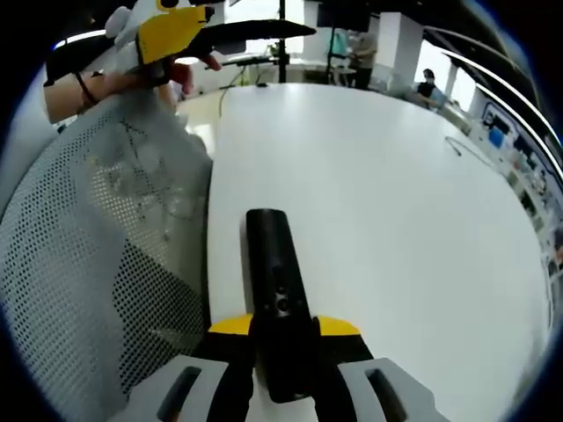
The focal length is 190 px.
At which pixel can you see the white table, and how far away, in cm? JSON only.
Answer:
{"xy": [387, 201], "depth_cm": 19.3}

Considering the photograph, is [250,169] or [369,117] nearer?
[250,169]

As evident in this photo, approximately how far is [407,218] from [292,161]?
16.0 centimetres

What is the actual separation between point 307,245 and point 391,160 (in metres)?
0.216

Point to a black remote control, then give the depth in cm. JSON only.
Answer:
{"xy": [274, 281], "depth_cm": 11.5}

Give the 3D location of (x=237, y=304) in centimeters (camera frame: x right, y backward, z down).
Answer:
(-3.4, -12.8, 5.9)

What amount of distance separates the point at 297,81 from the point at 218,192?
2.311 m

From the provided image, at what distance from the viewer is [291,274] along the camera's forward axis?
120 mm

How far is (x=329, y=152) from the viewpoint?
0.810 ft

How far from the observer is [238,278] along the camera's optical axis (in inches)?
5.56

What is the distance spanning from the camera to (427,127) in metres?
0.408

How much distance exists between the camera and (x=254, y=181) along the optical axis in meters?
0.206

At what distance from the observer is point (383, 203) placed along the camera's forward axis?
0.192 meters

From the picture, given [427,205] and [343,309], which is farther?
[427,205]

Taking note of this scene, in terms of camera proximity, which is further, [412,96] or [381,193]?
[412,96]

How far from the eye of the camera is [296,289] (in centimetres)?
11.5

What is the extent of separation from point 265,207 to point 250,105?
0.338m

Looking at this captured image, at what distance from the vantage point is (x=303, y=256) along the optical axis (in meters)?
0.154

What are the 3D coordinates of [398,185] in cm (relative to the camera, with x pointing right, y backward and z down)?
(15.8, -21.3, -5.6)
